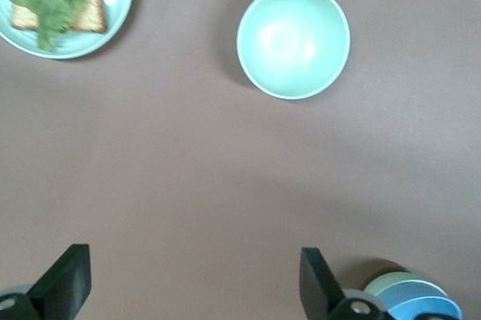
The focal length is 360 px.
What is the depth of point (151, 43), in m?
0.478
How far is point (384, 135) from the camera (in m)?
0.513
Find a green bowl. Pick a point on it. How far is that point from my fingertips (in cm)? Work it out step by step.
Where the fingertips would meet: at (195, 266), depth ~ 16.4 cm
Green bowl: at (293, 33), depth ~ 46.8 cm
Forward = object depth - fingertip depth = 46.8 - 16.4 = 30.4 cm
Right of the fingertips ~ 11.0 cm
Down from the fingertips ~ -19.1 cm
Straight-line distance = sqrt(forward**2 + right**2 + down**2) = sqrt(30.4**2 + 11.0**2 + (-19.1)**2) = 37.5 cm
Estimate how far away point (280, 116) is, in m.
0.503
